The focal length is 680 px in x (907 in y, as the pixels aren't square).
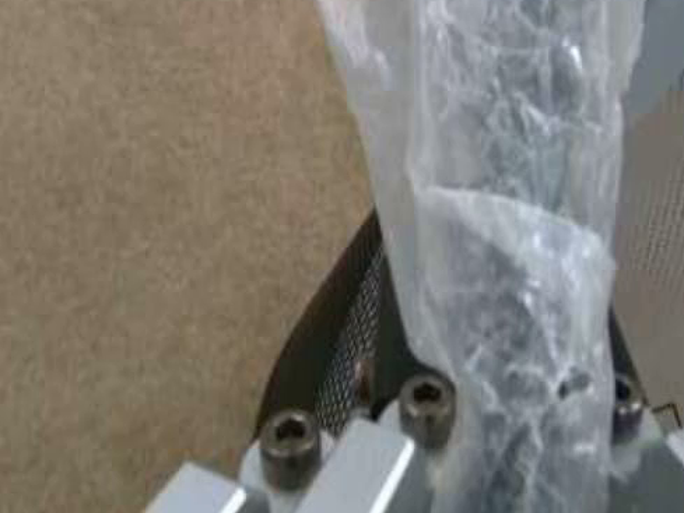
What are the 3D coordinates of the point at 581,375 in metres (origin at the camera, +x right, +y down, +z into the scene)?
(0.035, 0.013, 0.096)

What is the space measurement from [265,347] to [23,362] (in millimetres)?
124

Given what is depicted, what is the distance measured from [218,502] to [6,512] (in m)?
0.312

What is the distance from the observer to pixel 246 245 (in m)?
0.418

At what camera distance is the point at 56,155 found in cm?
40.5

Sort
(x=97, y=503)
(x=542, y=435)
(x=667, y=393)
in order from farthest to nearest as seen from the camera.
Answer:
(x=97, y=503) > (x=667, y=393) > (x=542, y=435)

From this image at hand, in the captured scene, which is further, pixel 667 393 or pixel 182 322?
pixel 182 322

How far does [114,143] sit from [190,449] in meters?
0.143

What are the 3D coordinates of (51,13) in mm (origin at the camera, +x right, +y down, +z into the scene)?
(-173, -110, 429)

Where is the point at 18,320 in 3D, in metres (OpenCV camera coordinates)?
(-0.166, 0.025, 0.376)

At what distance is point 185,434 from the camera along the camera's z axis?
1.244ft

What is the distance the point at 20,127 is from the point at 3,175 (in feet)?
0.077

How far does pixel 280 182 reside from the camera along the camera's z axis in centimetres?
43.5

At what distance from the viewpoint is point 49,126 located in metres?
0.410

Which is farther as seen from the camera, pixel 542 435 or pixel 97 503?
pixel 97 503

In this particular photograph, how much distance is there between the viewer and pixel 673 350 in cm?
25.7

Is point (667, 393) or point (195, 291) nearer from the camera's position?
point (667, 393)

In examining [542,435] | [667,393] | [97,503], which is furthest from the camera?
[97,503]

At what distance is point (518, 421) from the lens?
9.6 centimetres

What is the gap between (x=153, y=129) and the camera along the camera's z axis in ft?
1.390

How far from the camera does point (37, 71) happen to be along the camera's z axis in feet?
1.368

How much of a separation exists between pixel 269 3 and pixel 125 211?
0.147m
